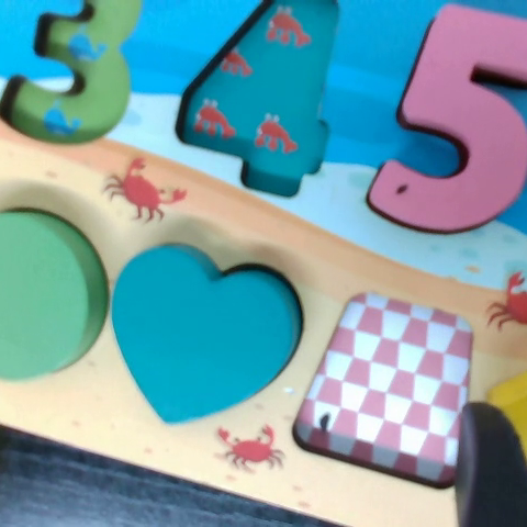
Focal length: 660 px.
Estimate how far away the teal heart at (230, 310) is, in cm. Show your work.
Real span ≈ 2.3 cm
Edge pixels: (125, 357), (289, 284)
Apparent span = √((289 − 125)² + (357 − 284)²) = 180 px
Distance = focal length × real span ÷ apparent span = 660 × 2.3 ÷ 180 = 8.4 cm
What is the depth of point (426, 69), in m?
0.082
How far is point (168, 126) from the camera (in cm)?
8.8
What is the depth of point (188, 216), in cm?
8.8
